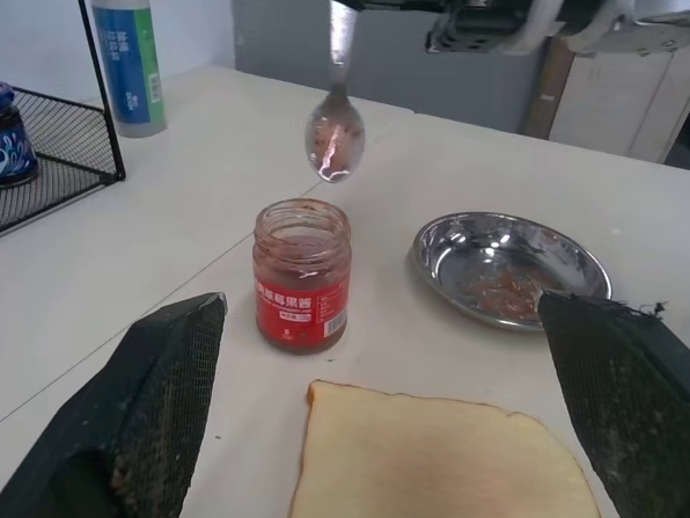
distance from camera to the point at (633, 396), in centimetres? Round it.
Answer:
Roughly 7 cm.
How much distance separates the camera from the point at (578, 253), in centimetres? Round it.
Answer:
Roughly 35 cm.
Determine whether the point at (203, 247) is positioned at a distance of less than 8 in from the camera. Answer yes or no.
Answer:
No.
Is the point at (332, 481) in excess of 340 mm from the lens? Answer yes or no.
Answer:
No.
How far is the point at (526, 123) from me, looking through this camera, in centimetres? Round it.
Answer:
Roughly 97 cm.
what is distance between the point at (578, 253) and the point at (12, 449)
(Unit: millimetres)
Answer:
Roughly 371 mm.
